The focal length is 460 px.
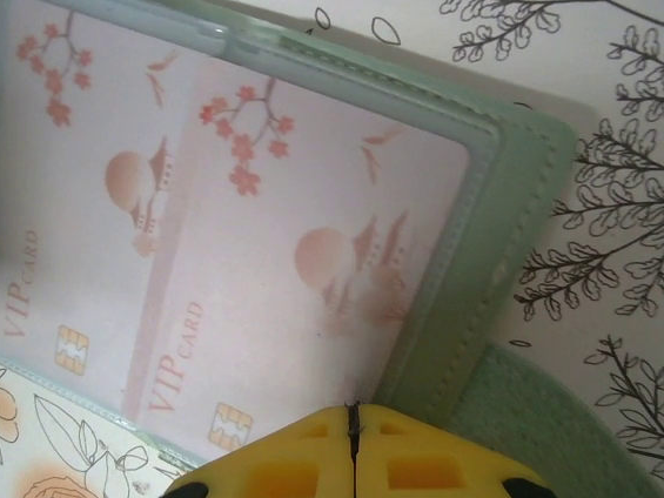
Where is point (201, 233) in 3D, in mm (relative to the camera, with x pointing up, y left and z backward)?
(3, 28, -101)

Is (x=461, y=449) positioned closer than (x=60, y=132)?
Yes

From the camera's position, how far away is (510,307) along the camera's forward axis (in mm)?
87

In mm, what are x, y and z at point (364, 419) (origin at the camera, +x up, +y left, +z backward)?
(-31, -6, -81)

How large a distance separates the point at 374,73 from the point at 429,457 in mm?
68

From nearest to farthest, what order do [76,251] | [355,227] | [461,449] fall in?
[461,449] < [355,227] < [76,251]

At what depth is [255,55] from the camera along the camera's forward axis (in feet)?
0.31

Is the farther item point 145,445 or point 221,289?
point 145,445

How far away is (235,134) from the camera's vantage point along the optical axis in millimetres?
95

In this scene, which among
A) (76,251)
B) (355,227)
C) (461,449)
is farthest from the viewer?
(76,251)

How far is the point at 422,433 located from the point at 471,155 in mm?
50

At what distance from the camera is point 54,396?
0.428 feet

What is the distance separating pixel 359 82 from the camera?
88 mm

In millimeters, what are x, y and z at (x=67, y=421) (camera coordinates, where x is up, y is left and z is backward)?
(-49, 75, -130)

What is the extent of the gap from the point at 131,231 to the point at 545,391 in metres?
0.10

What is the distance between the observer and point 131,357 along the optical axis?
0.11m

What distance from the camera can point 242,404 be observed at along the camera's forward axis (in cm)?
10.5

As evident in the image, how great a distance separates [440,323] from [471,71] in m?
0.05

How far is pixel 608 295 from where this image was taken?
3.21 inches

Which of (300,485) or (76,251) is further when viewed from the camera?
(76,251)

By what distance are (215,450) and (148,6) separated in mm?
101

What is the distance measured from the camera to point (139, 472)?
0.12 m

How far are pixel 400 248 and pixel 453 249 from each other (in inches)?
0.40
